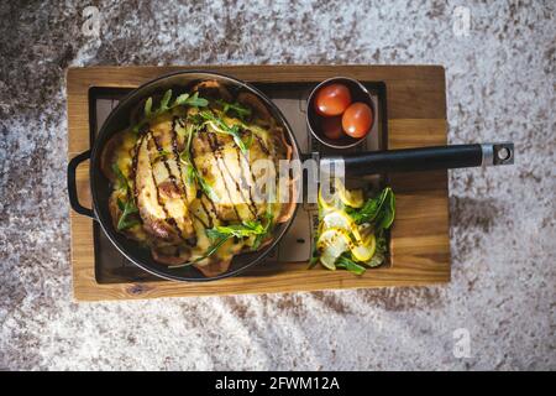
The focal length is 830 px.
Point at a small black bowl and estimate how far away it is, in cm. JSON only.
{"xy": [355, 97], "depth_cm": 80.0}
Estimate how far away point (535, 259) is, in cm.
94.9
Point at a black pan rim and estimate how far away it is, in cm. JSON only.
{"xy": [114, 233], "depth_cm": 76.1}
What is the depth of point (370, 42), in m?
0.917
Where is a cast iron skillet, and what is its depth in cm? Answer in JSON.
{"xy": [257, 256], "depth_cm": 77.0}
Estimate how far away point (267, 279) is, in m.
0.805
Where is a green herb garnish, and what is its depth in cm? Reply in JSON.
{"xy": [168, 107], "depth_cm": 77.5}
